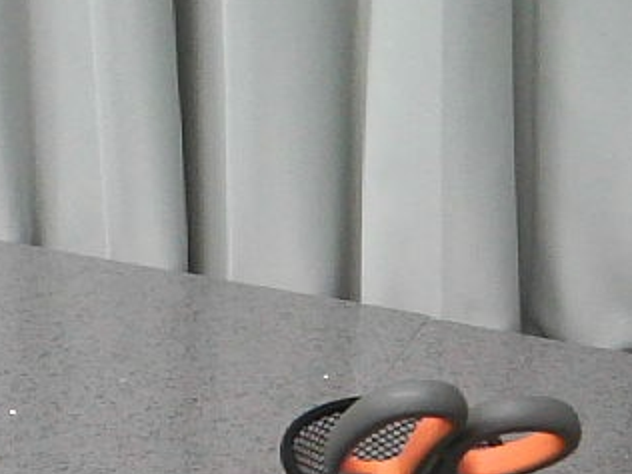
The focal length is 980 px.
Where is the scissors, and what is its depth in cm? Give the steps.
Pixel: (441, 453)
Endpoints: (330, 433), (545, 466)
Apparent size = √((545 − 330)² + (466 − 433)²) = 218 px
True size ≈ 6.8 cm
Distance from the camera = focal length × true size ÷ apparent size = 980 × 6.8 ÷ 218 = 30.6 cm
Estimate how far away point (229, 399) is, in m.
0.622
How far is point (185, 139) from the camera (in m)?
0.828
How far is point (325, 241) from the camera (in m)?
0.802
